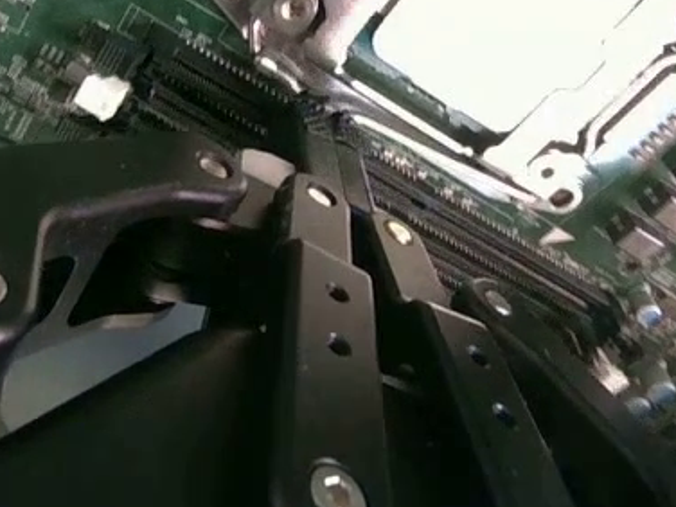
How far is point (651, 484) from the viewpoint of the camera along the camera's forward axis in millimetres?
95

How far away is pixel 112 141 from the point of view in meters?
0.100

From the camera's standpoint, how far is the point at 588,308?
0.650ft

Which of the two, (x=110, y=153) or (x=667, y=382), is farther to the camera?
(x=667, y=382)

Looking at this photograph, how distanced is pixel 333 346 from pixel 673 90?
11.6 cm

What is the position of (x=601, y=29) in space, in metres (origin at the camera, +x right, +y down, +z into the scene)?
(0.052, -0.045, 0.144)

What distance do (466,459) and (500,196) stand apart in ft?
0.349

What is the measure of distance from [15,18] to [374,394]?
11.7 cm

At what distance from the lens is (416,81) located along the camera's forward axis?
150mm

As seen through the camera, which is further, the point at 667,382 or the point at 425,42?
the point at 667,382

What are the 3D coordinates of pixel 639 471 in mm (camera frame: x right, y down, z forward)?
(38, 27, 96)

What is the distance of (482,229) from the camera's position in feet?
0.600

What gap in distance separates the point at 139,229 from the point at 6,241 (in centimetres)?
3.1

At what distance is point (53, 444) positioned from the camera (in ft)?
0.205

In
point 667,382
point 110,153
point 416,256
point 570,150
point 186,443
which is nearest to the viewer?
point 186,443

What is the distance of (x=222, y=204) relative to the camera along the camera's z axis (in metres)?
0.105

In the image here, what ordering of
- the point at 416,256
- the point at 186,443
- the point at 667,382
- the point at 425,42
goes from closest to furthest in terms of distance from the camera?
the point at 186,443
the point at 416,256
the point at 425,42
the point at 667,382

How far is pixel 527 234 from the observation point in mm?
186

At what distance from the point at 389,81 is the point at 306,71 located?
0.72 inches

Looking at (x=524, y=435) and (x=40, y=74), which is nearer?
(x=524, y=435)

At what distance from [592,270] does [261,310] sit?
4.96 inches

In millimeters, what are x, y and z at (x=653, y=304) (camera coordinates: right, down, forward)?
(81, 13, 193)

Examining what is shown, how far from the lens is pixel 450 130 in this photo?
6.44 inches
